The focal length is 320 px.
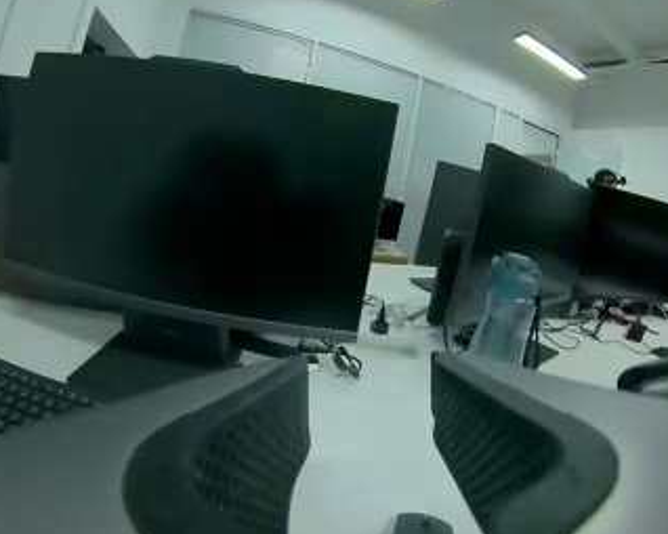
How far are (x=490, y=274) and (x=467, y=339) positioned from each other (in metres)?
0.33

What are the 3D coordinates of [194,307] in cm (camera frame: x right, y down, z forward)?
(-17.8, 5.6, 40.0)

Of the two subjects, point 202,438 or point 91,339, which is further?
point 91,339

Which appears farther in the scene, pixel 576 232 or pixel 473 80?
pixel 473 80

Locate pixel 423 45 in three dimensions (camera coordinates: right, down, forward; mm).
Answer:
(922, -2312, 2727)

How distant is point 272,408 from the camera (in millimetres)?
89

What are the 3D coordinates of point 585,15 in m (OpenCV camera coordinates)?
(2.710, -2.606, 2.118)

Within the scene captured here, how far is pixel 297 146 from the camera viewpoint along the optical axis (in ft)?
1.20

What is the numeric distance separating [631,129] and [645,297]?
385.6cm

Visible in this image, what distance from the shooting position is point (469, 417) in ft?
0.27

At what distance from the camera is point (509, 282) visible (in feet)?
1.41

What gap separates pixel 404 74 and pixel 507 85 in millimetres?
1500

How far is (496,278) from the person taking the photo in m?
0.45

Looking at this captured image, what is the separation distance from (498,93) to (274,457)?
13.803 ft

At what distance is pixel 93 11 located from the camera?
118.2cm

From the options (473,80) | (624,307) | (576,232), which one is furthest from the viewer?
(473,80)

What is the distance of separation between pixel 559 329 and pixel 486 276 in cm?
54.2

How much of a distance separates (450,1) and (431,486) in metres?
4.13

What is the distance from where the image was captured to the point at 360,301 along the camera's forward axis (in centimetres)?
41.7

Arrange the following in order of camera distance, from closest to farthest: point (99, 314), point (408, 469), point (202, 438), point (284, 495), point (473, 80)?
1. point (202, 438)
2. point (284, 495)
3. point (408, 469)
4. point (99, 314)
5. point (473, 80)

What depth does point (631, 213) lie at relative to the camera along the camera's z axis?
0.75m

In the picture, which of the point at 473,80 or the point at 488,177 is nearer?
the point at 488,177

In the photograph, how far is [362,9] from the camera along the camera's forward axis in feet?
8.10
